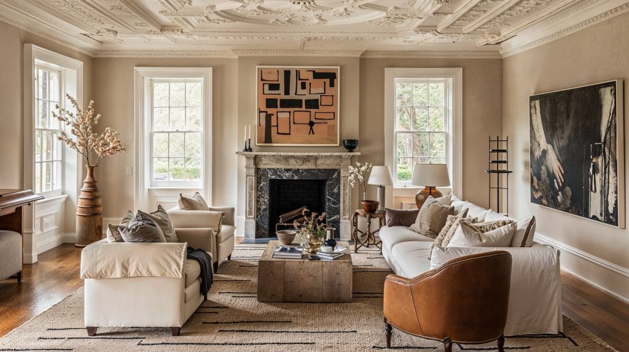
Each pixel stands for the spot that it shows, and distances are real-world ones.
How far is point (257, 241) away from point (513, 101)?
421cm

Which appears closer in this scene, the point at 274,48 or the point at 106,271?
the point at 106,271

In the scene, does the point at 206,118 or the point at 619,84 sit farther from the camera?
the point at 206,118

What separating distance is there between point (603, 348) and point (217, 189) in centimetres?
527

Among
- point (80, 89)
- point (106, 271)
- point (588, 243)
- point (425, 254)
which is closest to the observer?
point (106, 271)

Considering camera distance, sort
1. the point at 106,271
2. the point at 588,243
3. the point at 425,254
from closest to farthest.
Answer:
the point at 106,271 → the point at 425,254 → the point at 588,243

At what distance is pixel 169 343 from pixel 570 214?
4267 millimetres

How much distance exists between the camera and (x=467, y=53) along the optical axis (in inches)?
262

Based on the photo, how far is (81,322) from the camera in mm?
3398

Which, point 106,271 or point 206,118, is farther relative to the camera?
point 206,118

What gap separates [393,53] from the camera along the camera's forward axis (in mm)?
6652

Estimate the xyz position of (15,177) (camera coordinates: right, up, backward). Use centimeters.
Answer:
(-342, -2, -503)

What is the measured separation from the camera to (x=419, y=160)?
22.4 feet

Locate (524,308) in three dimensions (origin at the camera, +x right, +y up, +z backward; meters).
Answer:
(1.48, -0.94, -3.11)

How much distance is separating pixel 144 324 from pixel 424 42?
5.10 meters

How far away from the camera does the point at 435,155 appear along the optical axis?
6832 millimetres

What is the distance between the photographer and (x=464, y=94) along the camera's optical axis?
6.68 metres

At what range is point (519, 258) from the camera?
10.2 ft

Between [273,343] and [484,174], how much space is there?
4.82 m

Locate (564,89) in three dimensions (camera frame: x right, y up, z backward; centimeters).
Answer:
(280, 97, -492)

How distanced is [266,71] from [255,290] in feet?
11.8

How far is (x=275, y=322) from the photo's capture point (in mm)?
3396

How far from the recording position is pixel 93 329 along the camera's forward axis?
3145 millimetres
